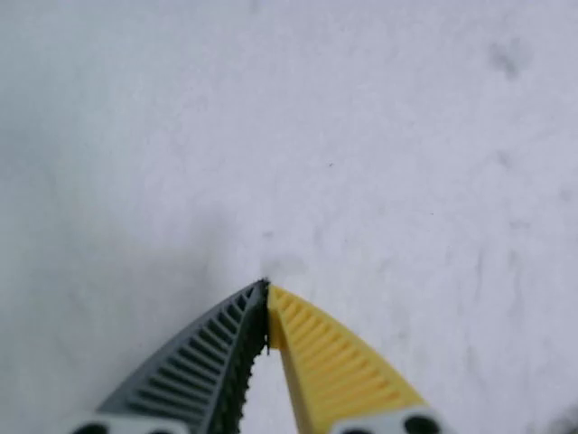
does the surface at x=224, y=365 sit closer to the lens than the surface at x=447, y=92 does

Yes.

